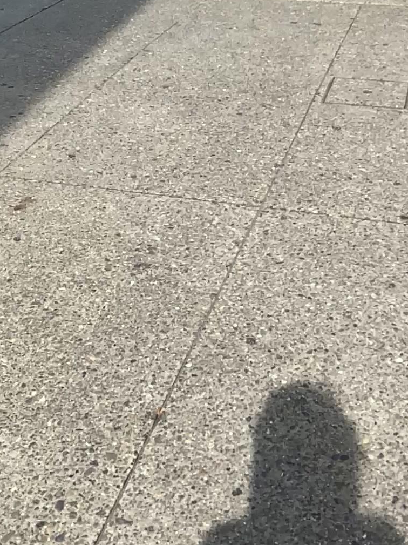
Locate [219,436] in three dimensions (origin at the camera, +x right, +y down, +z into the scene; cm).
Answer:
(4, 41, 220)

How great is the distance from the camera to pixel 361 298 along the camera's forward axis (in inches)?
106

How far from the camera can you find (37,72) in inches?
179

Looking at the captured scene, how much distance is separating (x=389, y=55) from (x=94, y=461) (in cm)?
331

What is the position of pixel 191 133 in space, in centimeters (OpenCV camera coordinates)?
(-6, -63, 384)

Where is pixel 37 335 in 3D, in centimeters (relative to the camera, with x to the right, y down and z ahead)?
(-49, 18, 256)

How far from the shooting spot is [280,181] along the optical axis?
11.2ft

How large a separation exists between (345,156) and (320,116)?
0.47 m

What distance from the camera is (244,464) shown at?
2.11m

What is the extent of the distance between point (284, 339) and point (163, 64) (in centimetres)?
253

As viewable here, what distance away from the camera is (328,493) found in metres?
2.02

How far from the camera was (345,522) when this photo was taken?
76.6 inches

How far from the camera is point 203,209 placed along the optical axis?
321cm

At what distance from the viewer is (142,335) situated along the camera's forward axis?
101 inches

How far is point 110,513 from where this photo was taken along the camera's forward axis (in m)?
1.98
